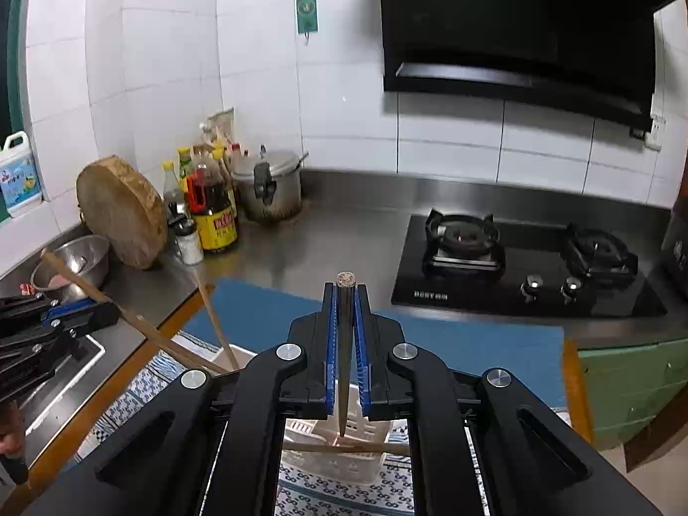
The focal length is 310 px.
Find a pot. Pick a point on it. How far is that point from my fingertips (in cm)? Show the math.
Where the fingertips would meet: pixel (343, 300), depth ≈ 12.9 cm
Pot: pixel (266, 177), depth ≈ 78.9 cm
Ahead = object depth - fingertip depth = 78.9 - 12.9 = 66.0 cm
Right of the fingertips ≈ -19.9 cm
Down from the fingertips ≈ -13.8 cm
Straight-line distance = √(ahead² + right² + down²) = √(66.0² + (-19.9)² + (-13.8)²) = 70.3 cm
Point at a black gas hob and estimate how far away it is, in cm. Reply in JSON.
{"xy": [483, 265], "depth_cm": 66.3}
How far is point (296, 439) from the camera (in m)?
0.218
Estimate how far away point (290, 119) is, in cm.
100.4
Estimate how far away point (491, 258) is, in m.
0.670
